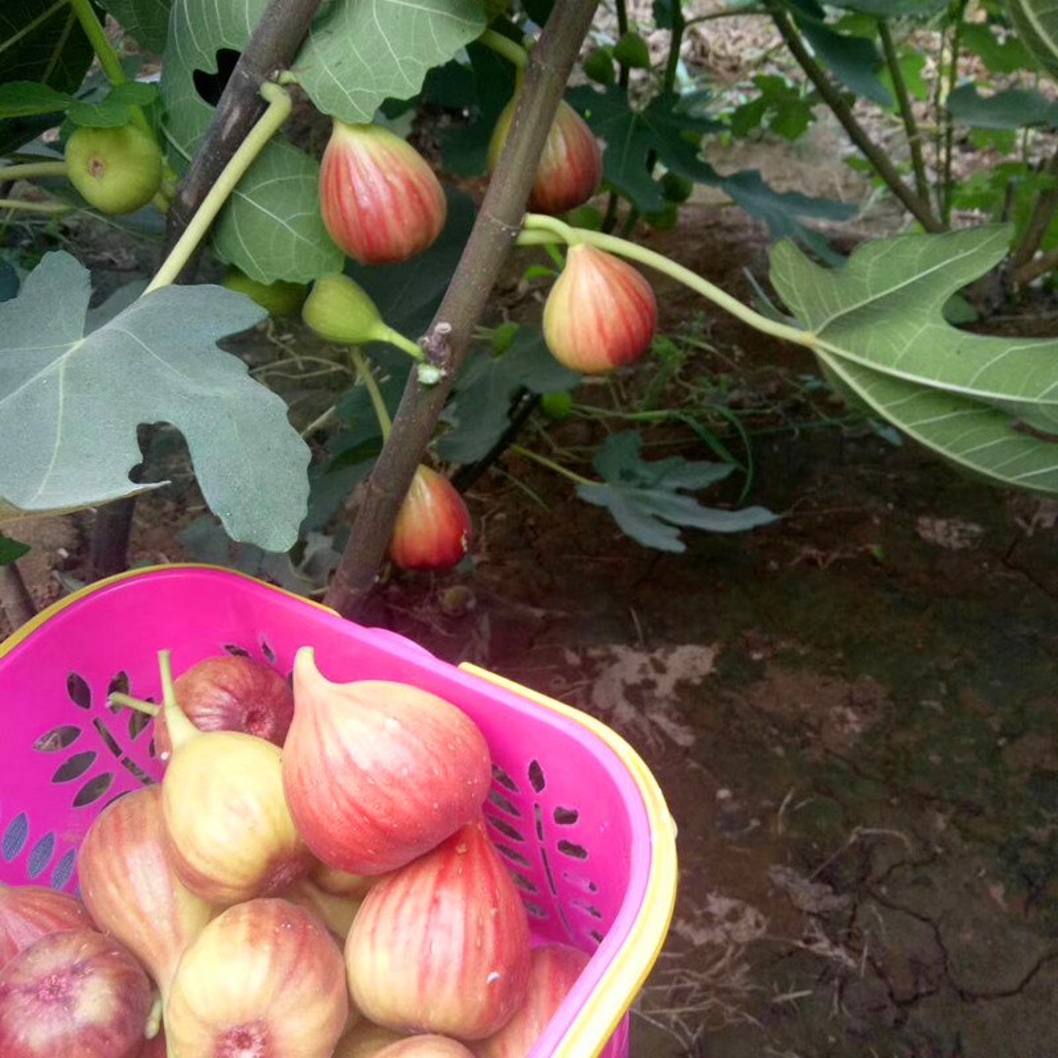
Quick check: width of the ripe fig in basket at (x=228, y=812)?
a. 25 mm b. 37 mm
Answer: b. 37 mm
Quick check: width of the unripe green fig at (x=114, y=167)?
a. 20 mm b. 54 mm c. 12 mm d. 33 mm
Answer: d. 33 mm
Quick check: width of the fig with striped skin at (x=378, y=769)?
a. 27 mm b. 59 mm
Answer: b. 59 mm
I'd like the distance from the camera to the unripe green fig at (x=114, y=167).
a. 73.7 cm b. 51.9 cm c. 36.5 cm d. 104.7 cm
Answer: b. 51.9 cm
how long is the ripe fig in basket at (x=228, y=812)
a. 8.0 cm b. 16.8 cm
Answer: a. 8.0 cm
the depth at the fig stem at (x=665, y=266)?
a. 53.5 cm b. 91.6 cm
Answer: a. 53.5 cm
